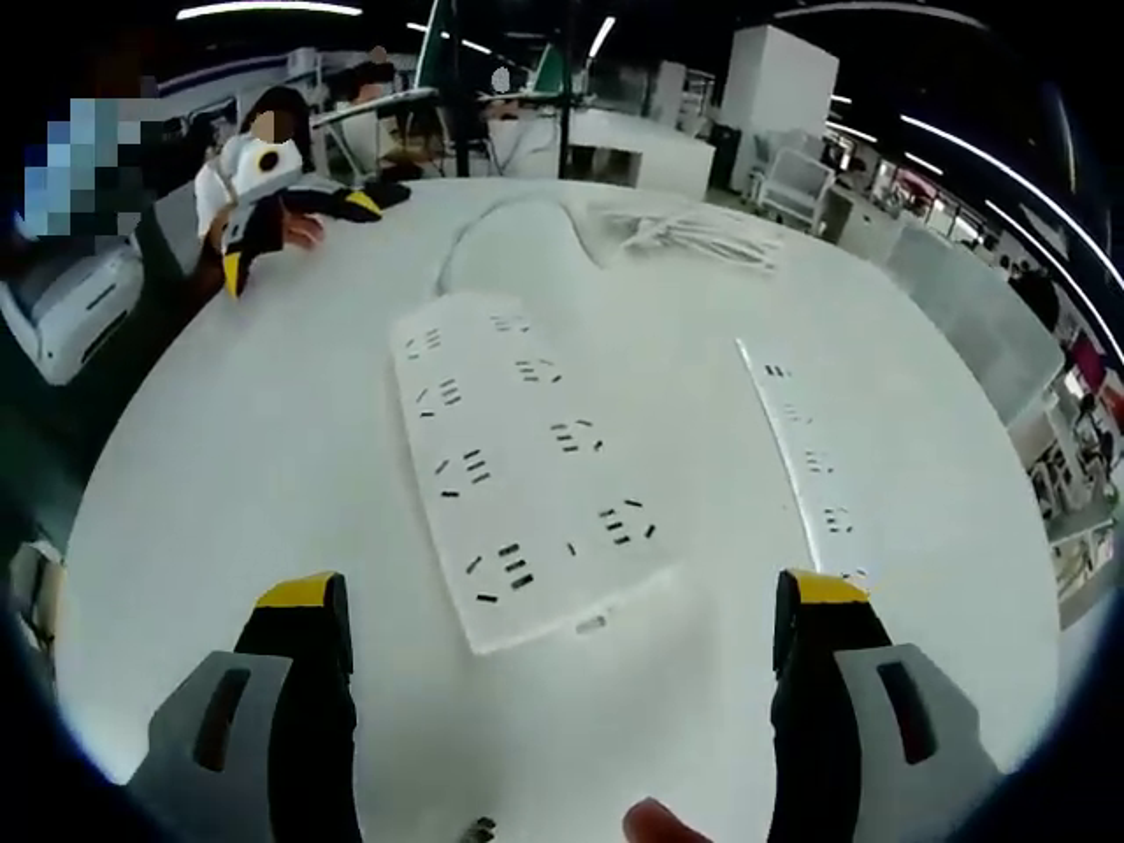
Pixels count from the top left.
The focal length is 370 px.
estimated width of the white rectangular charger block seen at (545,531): 0.084 m
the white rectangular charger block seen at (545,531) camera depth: 0.129 m
